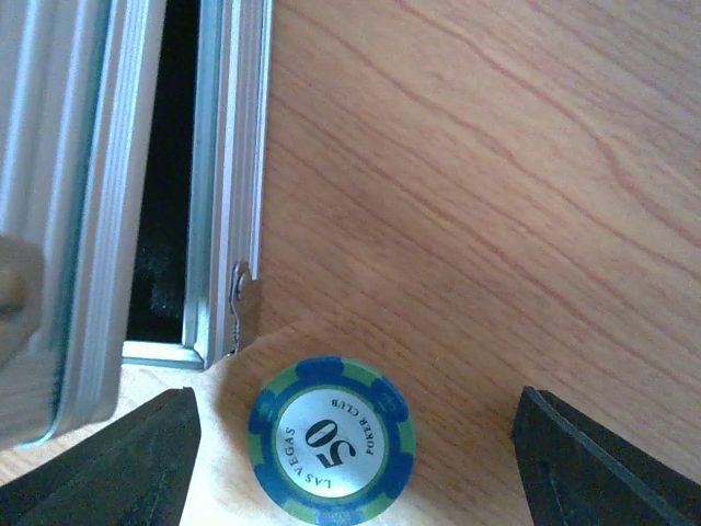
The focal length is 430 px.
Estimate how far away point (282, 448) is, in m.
0.102
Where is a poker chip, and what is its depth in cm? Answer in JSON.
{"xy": [332, 438], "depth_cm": 10.1}
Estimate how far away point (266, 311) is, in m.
0.104
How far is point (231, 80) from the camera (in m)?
0.078
